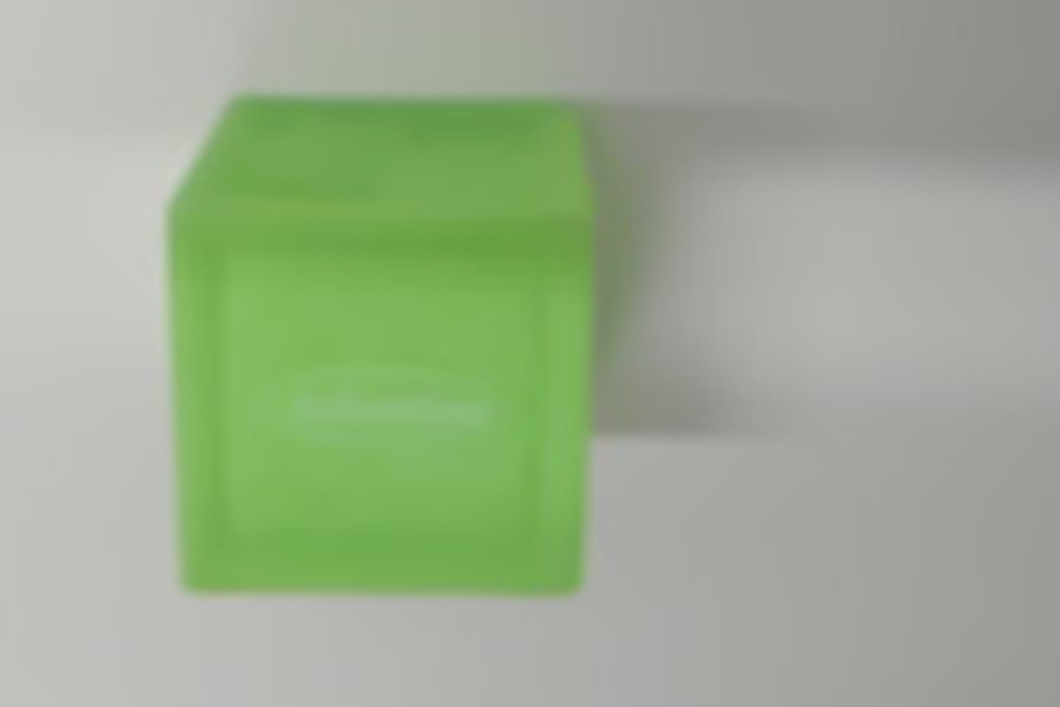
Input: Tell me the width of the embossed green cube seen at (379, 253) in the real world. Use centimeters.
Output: About 5.1 cm.
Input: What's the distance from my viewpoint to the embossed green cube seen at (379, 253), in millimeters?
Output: 213 mm from the camera.
